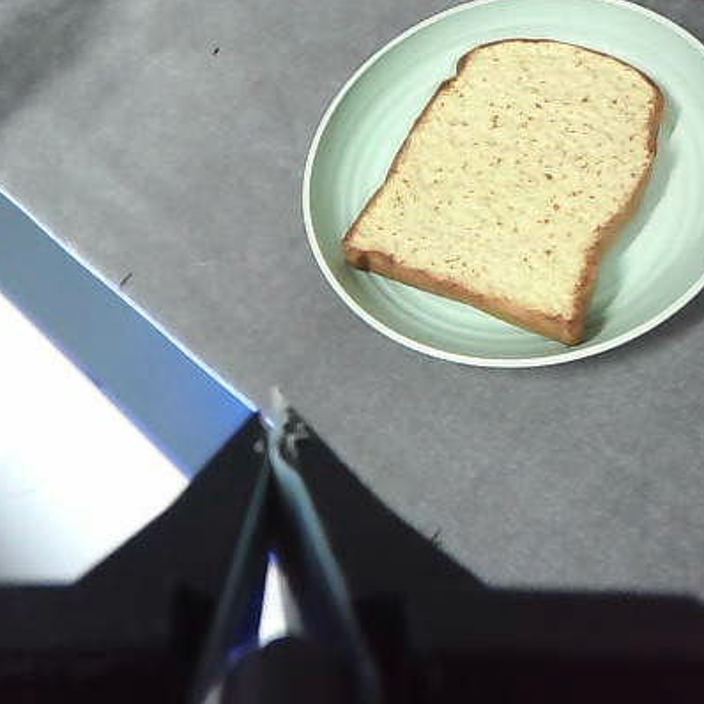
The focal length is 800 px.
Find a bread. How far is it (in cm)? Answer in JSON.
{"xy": [519, 174], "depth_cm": 36.6}
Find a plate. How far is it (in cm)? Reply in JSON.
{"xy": [676, 243], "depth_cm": 34.8}
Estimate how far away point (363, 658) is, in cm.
7.1
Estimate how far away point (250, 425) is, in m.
0.122
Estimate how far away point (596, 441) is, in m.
0.332
